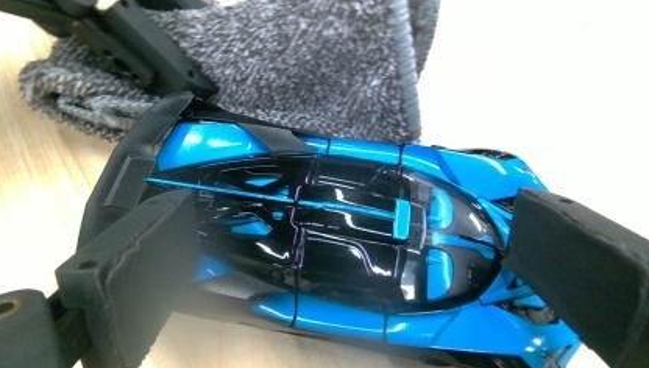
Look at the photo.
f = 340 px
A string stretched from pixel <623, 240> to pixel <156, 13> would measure 14 centimetres.
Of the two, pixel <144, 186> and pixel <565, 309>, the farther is pixel <144, 186>.
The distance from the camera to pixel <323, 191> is 10 centimetres.
